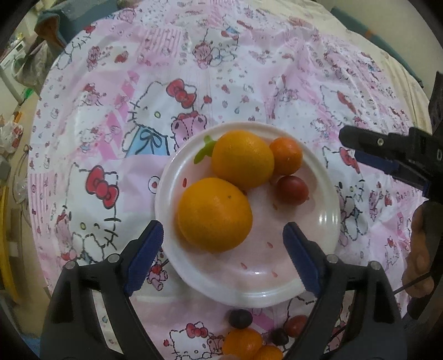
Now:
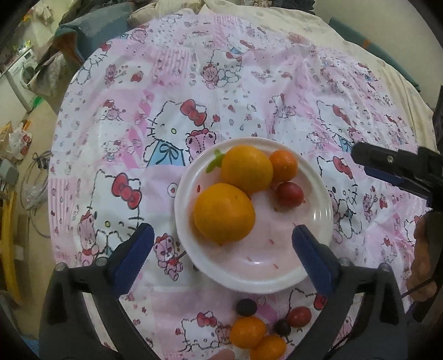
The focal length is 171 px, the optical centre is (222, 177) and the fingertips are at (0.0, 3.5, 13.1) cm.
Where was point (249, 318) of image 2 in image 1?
[244, 330]
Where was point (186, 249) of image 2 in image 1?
[168, 256]
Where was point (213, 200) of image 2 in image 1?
[201, 198]
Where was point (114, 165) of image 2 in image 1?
[90, 156]
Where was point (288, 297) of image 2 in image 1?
[286, 305]
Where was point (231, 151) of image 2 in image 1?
[224, 137]
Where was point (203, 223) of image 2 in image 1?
[189, 224]
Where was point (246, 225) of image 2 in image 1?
[240, 227]
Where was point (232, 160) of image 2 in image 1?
[225, 148]
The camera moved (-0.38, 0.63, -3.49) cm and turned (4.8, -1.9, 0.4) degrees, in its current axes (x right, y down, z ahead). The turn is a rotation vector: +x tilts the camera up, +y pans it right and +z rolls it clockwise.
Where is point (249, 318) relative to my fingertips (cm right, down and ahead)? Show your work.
Match in image 1: (244, 330)
Lens distortion: too large to triangulate
Depth: about 13.5 cm
Right of the camera: about 2.9 cm
Down from the camera: about 15.1 cm
Offset = (right, down, depth) - fingertips = (2.9, 15.1, 13.5) - (0.0, 3.5, 13.1) = (2.9, 11.6, 0.4) cm
Would the fingertips close on that exact spot? no
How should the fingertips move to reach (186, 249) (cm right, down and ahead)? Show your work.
Match in image 1: (168, 256)
Lens distortion: too large to triangulate
Depth: about 15.5 cm
Right of the camera: about -3.6 cm
Down from the camera: about 7.0 cm
Offset = (right, down, depth) - fingertips = (-3.6, 7.0, 15.5) - (0.0, 3.5, 13.1) = (-3.6, 3.5, 2.4) cm
Would the fingertips close on that exact spot? no
